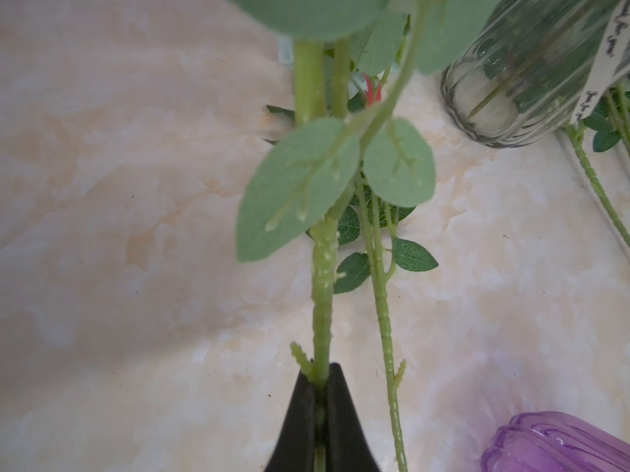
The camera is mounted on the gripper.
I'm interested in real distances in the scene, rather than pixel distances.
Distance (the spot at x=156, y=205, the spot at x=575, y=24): 25.0 centimetres
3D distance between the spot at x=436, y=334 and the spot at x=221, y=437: 14.2 centimetres
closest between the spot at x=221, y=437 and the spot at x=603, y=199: the spot at x=221, y=437
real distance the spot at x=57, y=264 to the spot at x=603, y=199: 40.3 centimetres
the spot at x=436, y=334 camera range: 18.0 centimetres
